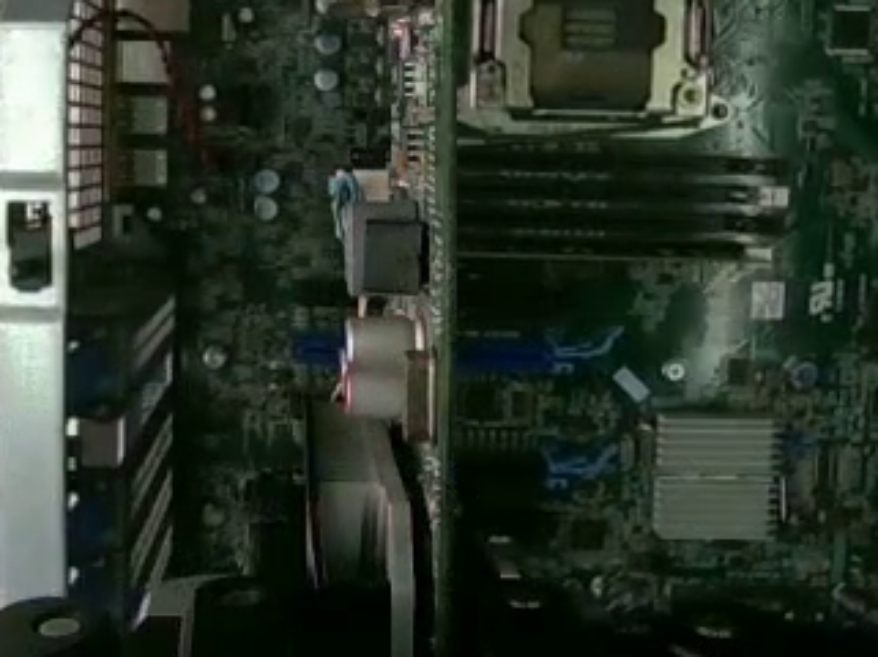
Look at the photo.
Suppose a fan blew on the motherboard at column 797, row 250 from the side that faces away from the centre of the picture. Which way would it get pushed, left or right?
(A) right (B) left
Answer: B
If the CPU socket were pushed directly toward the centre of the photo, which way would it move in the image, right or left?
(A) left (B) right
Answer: A
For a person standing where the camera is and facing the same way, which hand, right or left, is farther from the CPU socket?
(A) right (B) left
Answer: B
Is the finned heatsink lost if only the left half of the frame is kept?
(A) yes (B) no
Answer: A
